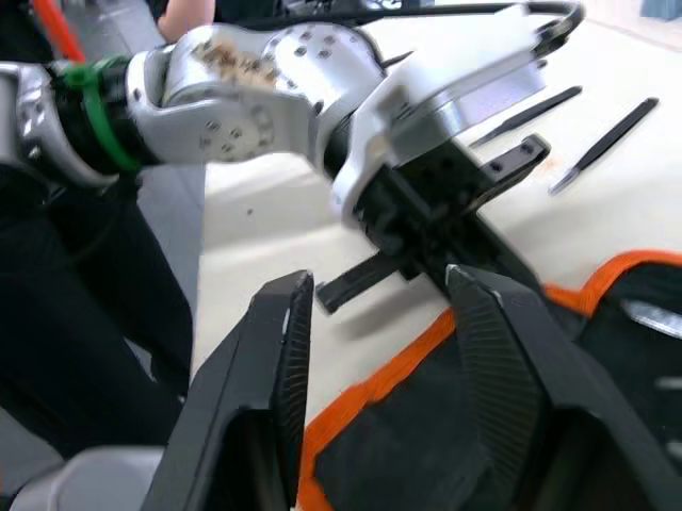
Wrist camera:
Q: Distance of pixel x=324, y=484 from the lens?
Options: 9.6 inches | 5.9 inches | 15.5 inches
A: 5.9 inches
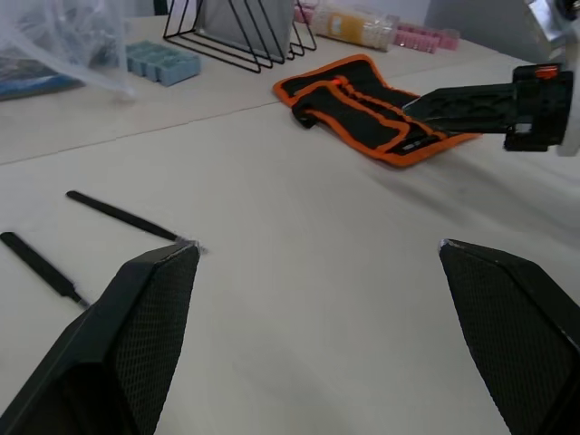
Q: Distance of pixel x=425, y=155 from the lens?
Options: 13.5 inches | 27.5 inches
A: 13.5 inches
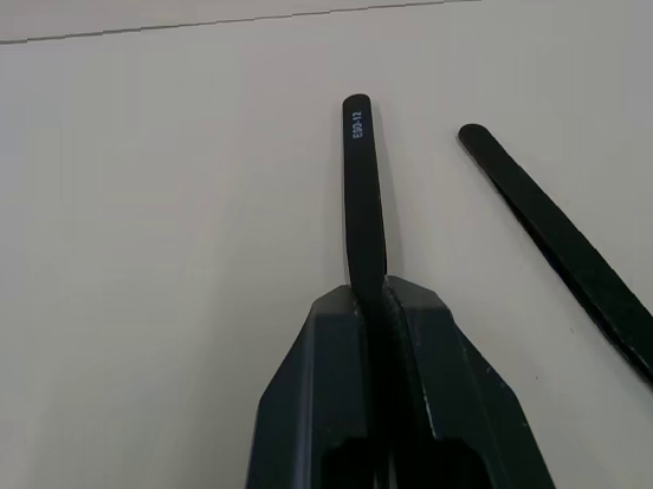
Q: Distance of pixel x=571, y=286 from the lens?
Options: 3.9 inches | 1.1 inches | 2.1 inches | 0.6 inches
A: 3.9 inches
